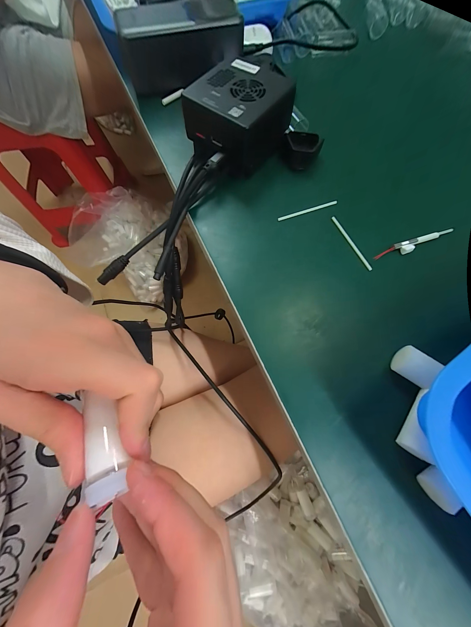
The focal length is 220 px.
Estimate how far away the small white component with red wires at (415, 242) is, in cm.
19.7
